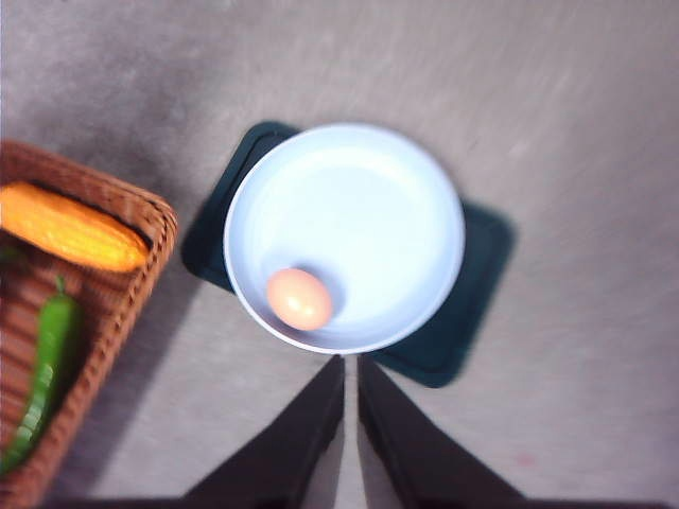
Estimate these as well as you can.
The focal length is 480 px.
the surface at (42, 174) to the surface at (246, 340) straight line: 21.8 cm.
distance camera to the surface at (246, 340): 41.4 cm.
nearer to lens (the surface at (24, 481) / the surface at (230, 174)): The surface at (24, 481).
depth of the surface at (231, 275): 40.2 cm.
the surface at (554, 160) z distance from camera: 45.2 cm.
